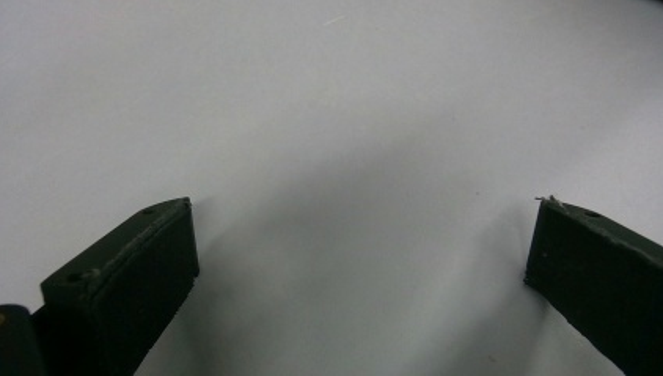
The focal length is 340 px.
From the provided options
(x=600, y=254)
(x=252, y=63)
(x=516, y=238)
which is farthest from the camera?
(x=252, y=63)

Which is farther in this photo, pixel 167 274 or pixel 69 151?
pixel 69 151

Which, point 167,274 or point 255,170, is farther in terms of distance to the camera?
point 255,170

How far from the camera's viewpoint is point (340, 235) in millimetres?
107

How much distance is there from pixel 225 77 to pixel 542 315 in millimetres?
135

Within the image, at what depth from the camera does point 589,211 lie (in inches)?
3.01

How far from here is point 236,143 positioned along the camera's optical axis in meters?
0.121

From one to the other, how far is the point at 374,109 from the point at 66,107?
0.117m

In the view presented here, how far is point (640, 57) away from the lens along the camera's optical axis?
13.6cm

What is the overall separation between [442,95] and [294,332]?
98 mm

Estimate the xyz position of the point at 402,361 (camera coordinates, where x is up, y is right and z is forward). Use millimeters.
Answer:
(-47, 19, 93)

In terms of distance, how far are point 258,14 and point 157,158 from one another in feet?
0.251

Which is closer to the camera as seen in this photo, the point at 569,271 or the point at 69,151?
the point at 569,271

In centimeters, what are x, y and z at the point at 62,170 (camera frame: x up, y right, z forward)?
(0.6, -9.4, 11.8)

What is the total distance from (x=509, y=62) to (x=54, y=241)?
0.175 metres

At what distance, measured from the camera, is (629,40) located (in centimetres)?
14.0

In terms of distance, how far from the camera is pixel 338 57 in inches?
5.41

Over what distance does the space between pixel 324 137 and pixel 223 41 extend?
6.3 cm

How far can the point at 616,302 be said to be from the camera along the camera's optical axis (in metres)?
0.066

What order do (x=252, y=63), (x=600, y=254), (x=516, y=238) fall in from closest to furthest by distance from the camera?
(x=600, y=254) < (x=516, y=238) < (x=252, y=63)

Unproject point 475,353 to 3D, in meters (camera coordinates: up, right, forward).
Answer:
(-0.045, 0.040, 0.093)

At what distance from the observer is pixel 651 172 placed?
0.378 ft

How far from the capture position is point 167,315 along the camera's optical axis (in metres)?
0.075
